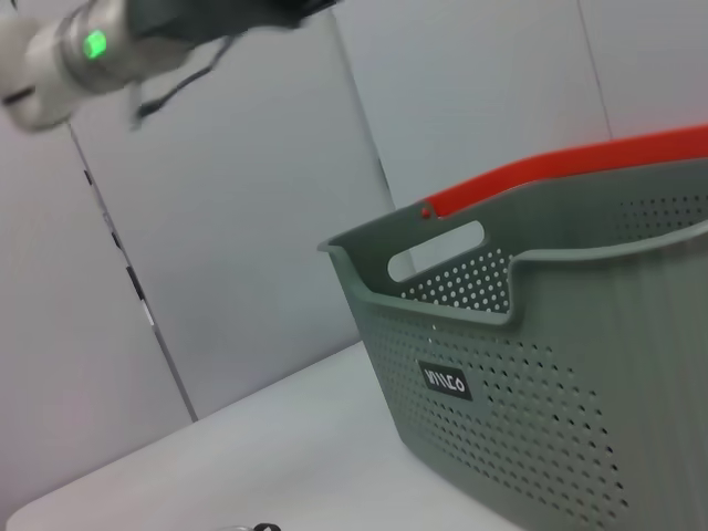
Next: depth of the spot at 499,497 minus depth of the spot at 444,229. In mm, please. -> Approximately -191 mm
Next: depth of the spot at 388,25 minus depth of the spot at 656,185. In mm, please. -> Approximately 259 mm
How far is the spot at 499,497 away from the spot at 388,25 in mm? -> Approximately 574 mm
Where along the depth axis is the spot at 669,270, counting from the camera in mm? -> Approximately 276 mm
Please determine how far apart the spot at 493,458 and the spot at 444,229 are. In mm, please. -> Approximately 261 mm
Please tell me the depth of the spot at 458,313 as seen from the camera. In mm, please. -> Approximately 391 mm
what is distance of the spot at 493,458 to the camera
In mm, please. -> Approximately 431 mm
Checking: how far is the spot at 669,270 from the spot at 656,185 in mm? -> Approximately 304 mm
